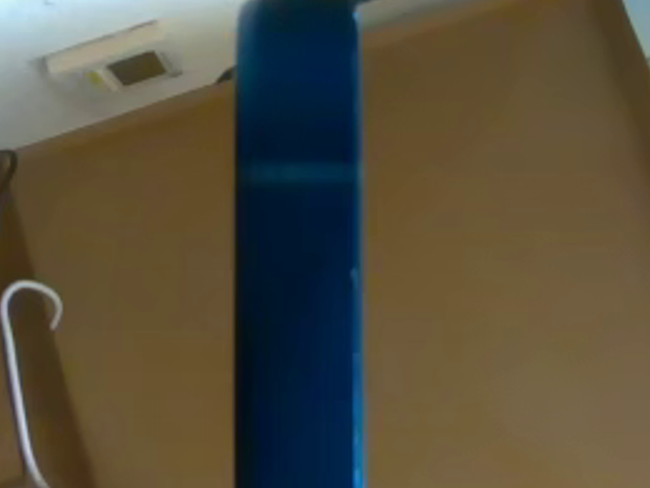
Say the depth of the spot at (456,336). 95.4 cm.
So how far away from us is the spot at (18,376) in this picture? 84.7 cm.
What depth does the camera see the spot at (453,351) at? 95.2 cm.
